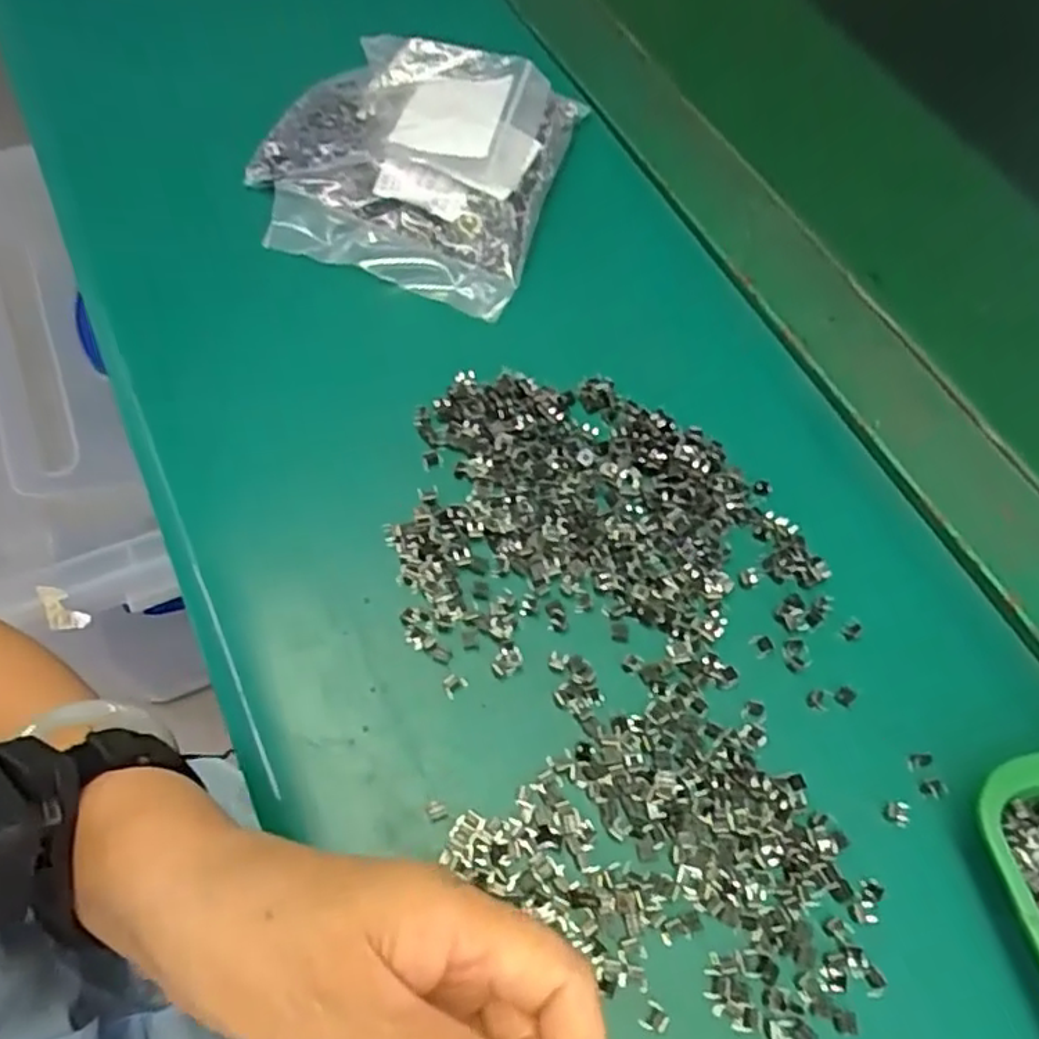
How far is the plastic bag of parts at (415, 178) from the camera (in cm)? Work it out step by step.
Edge pixels: (255, 150), (532, 241)
Actual size ~ 15.3 cm
Size in the image = sqrt((532 - 255)**2 + (241 - 150)**2) = 292 px
Focal length ~ 780 px
Distance from the camera = focal length * actual size / size in the image = 780 * 15.3 / 292 = 40.9 cm
